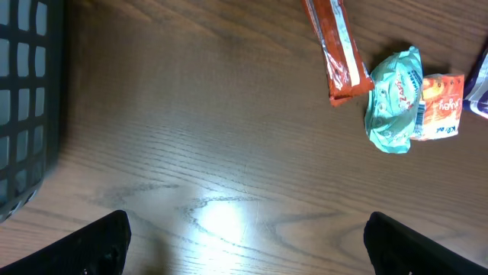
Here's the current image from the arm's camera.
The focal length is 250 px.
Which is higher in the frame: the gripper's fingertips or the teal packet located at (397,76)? the teal packet located at (397,76)
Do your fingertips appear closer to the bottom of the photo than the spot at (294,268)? no
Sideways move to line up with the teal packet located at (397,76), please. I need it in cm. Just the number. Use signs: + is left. -16.2
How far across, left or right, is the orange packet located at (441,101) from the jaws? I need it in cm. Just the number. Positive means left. -21.9
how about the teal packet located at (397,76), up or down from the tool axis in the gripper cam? up
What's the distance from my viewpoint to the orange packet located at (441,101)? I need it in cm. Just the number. 27.4
